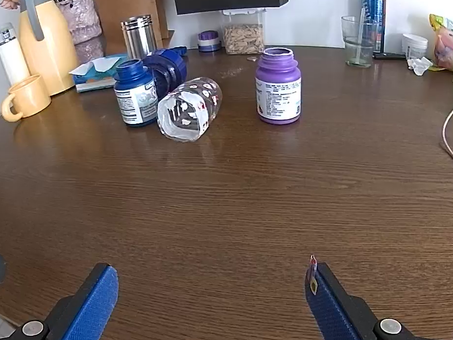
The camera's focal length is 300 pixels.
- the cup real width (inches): 2.7
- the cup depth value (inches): 15.0
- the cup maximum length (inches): 4.2
